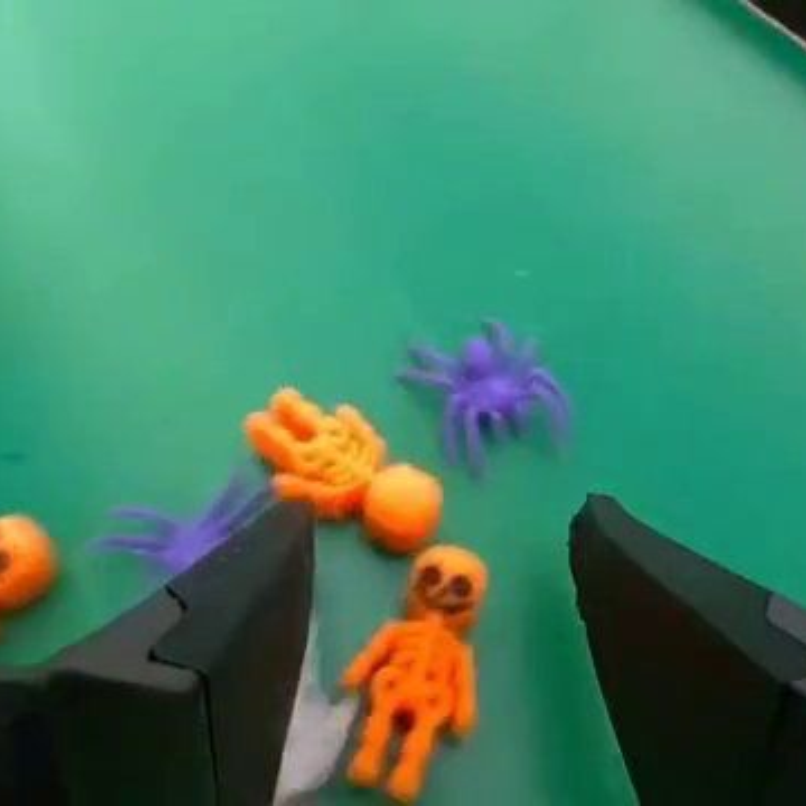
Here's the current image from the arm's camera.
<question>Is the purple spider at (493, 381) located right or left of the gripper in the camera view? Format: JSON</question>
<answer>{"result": "right"}</answer>
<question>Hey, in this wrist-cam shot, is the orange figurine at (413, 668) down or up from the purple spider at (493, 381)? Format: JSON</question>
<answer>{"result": "down"}</answer>
